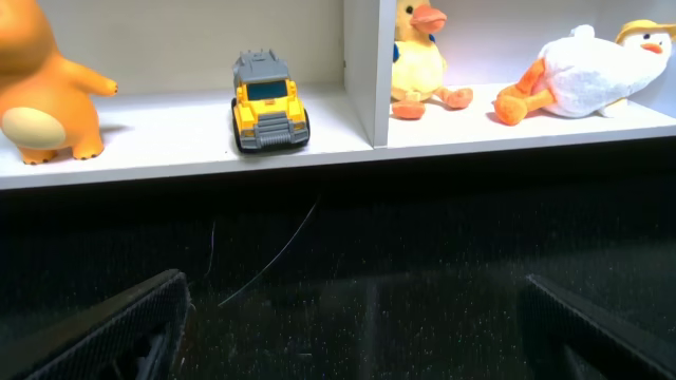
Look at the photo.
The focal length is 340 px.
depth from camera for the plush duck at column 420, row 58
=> approx. 34.7 cm
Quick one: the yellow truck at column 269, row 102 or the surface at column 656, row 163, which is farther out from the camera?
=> the surface at column 656, row 163
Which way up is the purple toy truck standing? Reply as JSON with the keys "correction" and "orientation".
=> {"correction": "The toy truck is yellow and grey, not purple.", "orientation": "upright on its wheels"}
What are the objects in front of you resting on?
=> A white divided shelf
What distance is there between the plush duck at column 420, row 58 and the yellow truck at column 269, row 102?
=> approx. 17.1 cm
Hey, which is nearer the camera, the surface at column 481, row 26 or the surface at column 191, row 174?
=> the surface at column 191, row 174
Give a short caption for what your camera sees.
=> Toys on a white shelf
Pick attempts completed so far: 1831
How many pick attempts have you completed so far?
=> I have completed 1831 pick attempts so far.
